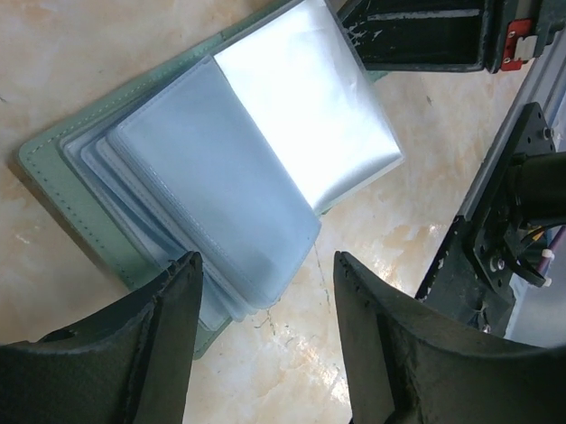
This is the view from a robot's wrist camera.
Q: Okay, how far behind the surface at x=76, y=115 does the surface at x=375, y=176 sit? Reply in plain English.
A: That's about 7.6 cm.
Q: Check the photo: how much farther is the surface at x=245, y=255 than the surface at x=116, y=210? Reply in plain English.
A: Close to 2.1 cm.
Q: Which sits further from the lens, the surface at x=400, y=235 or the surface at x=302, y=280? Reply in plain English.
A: The surface at x=400, y=235 is deeper.
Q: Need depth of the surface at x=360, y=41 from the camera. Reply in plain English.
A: 19.0 cm.
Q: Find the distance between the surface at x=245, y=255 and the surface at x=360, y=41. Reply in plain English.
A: Best guess: 11.8 cm.
